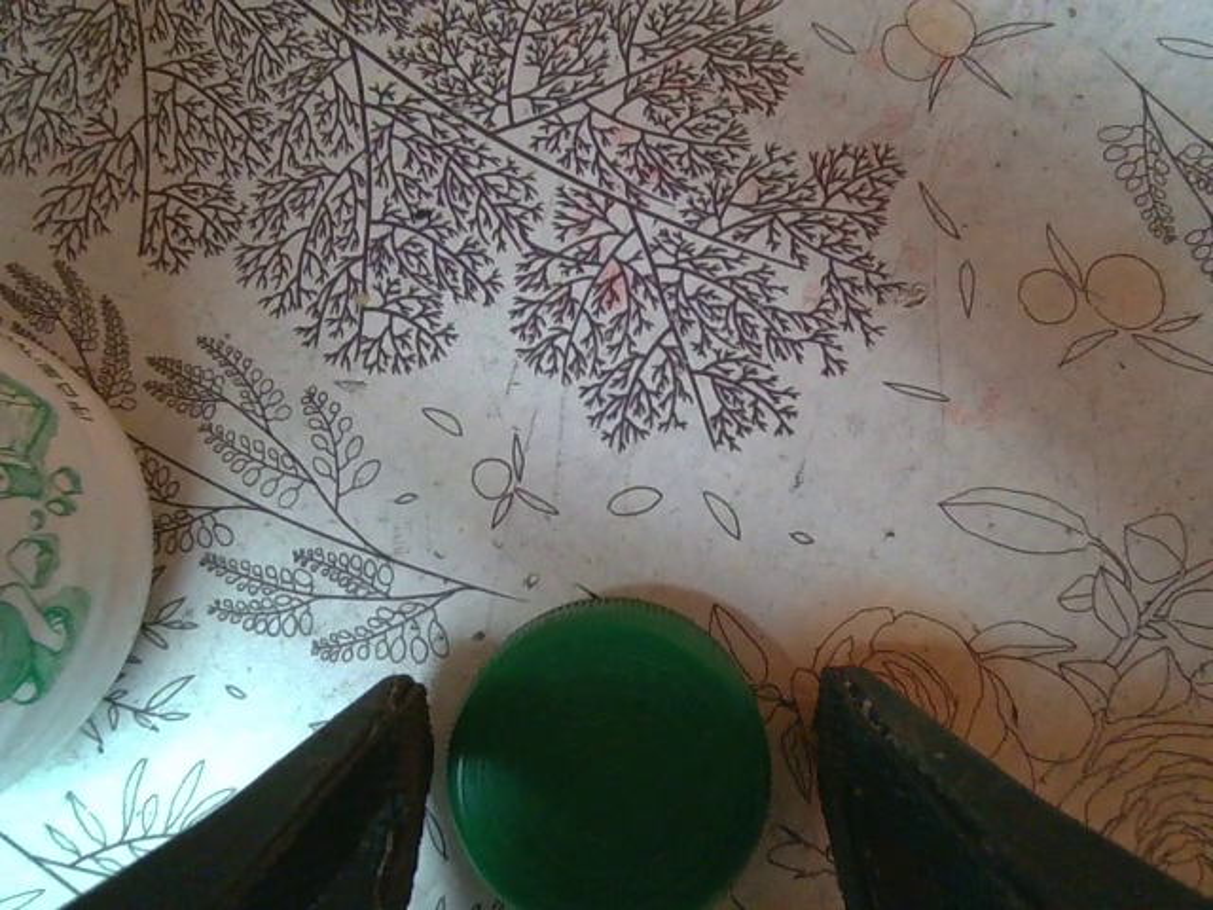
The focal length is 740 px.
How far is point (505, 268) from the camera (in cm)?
10.6
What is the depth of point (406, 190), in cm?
10.8
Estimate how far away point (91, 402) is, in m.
0.096
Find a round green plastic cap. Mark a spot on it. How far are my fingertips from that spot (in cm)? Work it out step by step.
Where the fingertips would meet: at (624, 709), depth ≈ 9.6 cm
Round green plastic cap: at (609, 766), depth ≈ 8.8 cm
Ahead = object depth - fingertip depth = 8.8 - 9.6 = -0.8 cm
Right of the fingertips ≈ -0.2 cm
Down from the fingertips ≈ 0.4 cm
Distance = sqrt(ahead^2 + right^2 + down^2) = sqrt((-0.8)^2 + (-0.2)^2 + 0.4^2) = 0.9 cm
